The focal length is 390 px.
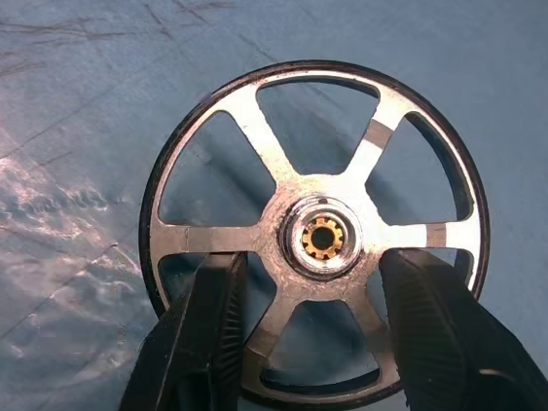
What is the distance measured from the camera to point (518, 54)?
18.9 centimetres

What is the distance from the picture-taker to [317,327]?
119 mm

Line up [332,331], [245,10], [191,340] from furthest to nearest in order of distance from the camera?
[245,10] → [332,331] → [191,340]

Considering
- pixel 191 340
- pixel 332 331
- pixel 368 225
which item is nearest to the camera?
pixel 191 340

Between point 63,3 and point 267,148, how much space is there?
0.309 feet

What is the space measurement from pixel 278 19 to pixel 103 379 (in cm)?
13.7

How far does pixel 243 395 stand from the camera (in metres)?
0.091

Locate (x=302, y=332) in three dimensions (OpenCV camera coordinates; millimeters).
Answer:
(9, 39, 118)

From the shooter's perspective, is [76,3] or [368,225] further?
[76,3]

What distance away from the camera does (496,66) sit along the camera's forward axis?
181 mm

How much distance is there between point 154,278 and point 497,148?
5.89 inches

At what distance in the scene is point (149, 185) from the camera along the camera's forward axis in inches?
3.47

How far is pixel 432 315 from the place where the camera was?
6.9 cm

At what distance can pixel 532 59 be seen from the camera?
0.191 metres

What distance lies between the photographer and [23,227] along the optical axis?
0.102 metres

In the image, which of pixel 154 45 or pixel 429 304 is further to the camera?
pixel 154 45

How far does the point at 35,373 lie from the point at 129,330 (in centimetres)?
2.4

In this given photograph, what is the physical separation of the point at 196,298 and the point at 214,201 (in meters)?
0.053

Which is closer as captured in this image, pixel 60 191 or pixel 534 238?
pixel 60 191

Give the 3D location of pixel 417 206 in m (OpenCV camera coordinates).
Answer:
(0.054, 0.001, 0.144)

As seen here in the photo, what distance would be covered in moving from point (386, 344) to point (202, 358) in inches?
1.99

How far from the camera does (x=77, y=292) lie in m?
0.101

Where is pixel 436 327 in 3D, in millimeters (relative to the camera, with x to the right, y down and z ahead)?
(29, 22, 67)
